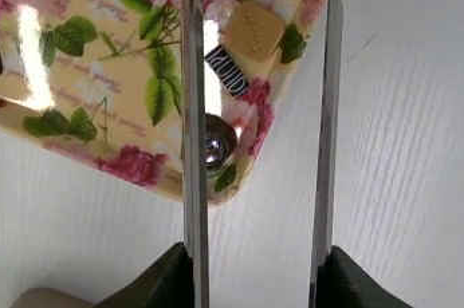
Prompt: To grab the floral tray near [103, 123], do I steer left or right?
A. right
B. left
Response: B

Prompt: Estimate how much forward motion is left before the fingertips draw even with the floral tray near [103, 123].
A. 8.7 centimetres
B. 12.3 centimetres
Response: B

